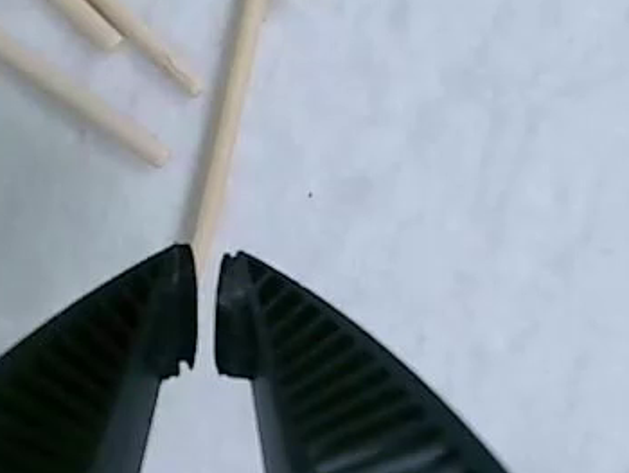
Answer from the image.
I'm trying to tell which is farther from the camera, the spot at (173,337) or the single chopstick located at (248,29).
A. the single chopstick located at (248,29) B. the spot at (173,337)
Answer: A
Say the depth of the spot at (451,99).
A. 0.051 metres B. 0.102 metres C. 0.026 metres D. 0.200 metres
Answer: D
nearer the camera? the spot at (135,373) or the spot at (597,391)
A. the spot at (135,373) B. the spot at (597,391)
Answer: A
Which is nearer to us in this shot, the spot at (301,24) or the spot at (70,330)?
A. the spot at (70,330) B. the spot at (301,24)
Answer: A
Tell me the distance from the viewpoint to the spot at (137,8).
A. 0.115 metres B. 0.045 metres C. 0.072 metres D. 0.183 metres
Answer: D
